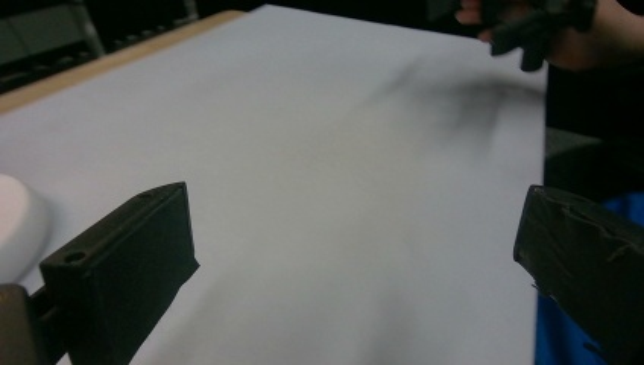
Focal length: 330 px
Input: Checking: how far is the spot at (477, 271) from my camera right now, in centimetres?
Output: 21.3 cm
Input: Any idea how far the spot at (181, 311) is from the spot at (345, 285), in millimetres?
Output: 97 mm
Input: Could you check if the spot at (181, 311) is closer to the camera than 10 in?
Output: yes
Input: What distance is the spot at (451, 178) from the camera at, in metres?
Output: 0.279 m
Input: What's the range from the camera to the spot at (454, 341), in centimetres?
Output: 18.0 cm
